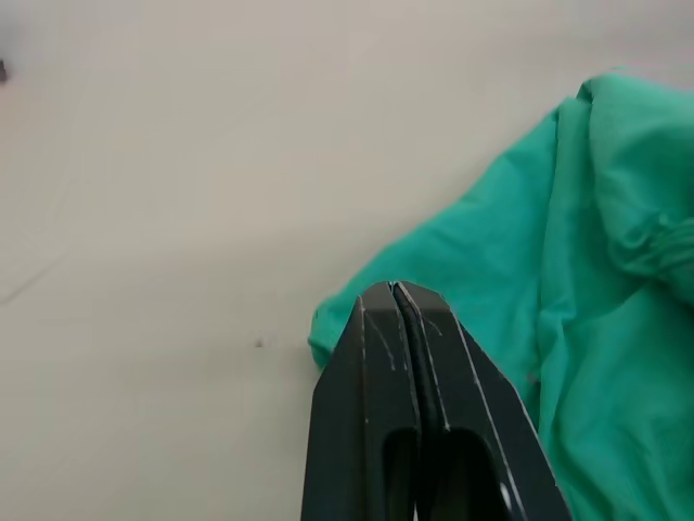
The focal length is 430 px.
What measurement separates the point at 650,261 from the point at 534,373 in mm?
56

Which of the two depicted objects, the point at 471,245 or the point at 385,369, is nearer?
the point at 385,369

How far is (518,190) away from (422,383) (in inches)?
5.53

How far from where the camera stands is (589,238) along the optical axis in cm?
16.4

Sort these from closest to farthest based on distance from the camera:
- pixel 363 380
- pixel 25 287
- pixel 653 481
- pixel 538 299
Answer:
pixel 363 380 < pixel 653 481 < pixel 538 299 < pixel 25 287

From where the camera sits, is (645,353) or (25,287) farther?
(25,287)

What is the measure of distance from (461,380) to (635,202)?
0.433 ft

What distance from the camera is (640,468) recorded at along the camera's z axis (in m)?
0.112

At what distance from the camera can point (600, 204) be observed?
0.531 feet

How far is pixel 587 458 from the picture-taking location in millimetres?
115

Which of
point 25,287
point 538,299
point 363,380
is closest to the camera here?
point 363,380

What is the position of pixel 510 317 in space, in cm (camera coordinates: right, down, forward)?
(5.8, 2.1, 15.1)

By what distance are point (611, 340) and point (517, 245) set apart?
4.8cm

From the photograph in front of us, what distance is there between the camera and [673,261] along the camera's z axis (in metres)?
0.136

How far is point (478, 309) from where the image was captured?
0.500ft

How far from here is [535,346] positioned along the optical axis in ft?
0.470

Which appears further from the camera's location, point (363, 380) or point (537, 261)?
point (537, 261)

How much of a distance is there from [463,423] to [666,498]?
0.091 metres

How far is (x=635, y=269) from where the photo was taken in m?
0.145

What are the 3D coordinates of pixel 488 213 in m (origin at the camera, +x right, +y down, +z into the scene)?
(0.056, -0.018, 0.170)

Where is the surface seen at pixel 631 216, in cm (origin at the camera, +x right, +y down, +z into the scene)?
(10.2, -1.5, 15.1)

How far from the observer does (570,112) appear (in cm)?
19.9
